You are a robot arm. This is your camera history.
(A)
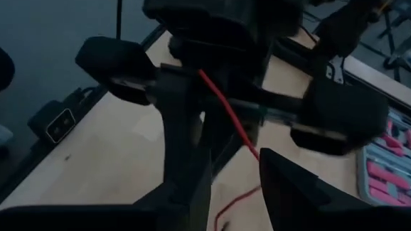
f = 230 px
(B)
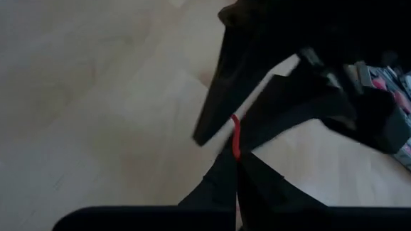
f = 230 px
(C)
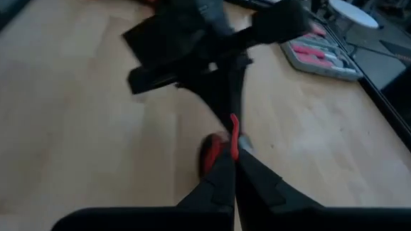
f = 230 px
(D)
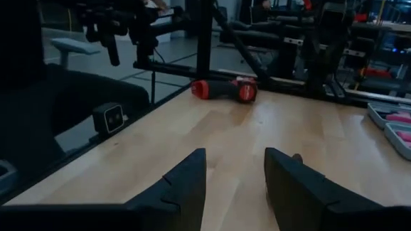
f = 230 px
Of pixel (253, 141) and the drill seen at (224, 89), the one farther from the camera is the drill seen at (224, 89).
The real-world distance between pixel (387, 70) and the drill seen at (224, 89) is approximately 350.2 cm.
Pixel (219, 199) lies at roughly 30.1 cm from the camera.
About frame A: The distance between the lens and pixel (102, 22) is 155.0 cm.
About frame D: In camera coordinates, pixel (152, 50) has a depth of 87.7 cm.
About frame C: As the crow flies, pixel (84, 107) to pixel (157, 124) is 9.1 cm.
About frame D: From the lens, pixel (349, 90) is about 73.4 cm away.
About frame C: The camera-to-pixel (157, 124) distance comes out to 30.7 cm.
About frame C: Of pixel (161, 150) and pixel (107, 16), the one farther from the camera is pixel (107, 16).
